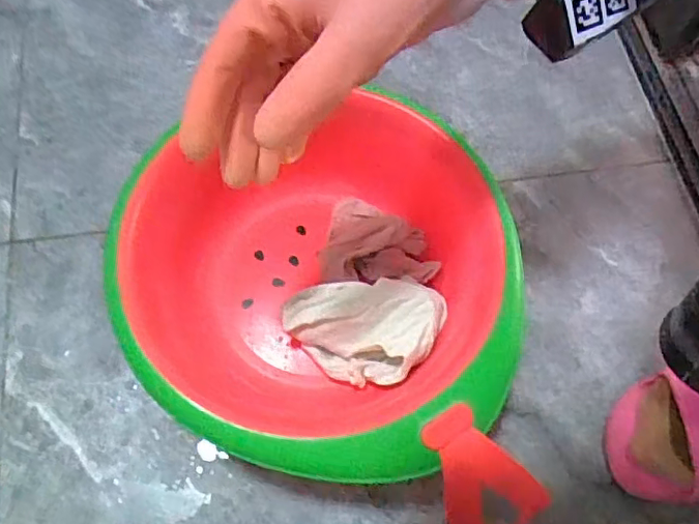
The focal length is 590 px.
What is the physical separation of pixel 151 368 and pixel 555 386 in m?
0.31

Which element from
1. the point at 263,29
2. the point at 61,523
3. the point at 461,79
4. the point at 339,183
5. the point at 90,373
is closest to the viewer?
the point at 263,29

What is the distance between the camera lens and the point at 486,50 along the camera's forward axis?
586mm

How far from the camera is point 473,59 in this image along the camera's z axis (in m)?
0.58

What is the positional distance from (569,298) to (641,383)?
0.285ft

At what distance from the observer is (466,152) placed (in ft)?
1.44

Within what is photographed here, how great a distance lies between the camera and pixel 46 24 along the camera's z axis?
582 millimetres

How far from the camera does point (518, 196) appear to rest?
54.0 centimetres

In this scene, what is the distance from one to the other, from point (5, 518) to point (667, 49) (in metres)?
0.69

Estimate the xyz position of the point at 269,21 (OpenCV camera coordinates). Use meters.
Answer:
(-0.034, -0.103, 0.253)

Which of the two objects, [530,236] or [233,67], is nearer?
[233,67]

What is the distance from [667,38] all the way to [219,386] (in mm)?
517

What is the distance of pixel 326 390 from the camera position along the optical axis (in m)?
0.45

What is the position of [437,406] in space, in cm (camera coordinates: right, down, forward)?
(5.4, 8.8, 36.0)

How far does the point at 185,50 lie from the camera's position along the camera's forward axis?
57.7 centimetres

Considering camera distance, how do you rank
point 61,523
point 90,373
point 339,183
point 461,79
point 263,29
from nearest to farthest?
point 263,29, point 61,523, point 90,373, point 339,183, point 461,79

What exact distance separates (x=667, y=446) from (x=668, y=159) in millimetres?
279

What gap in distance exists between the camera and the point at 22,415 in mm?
443

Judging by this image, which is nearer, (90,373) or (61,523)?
(61,523)

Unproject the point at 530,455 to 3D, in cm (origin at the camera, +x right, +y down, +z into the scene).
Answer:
(13.8, 14.7, 45.2)

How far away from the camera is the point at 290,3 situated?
0.25 metres

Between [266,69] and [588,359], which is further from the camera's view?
[588,359]

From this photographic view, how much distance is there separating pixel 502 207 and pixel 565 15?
0.580 feet
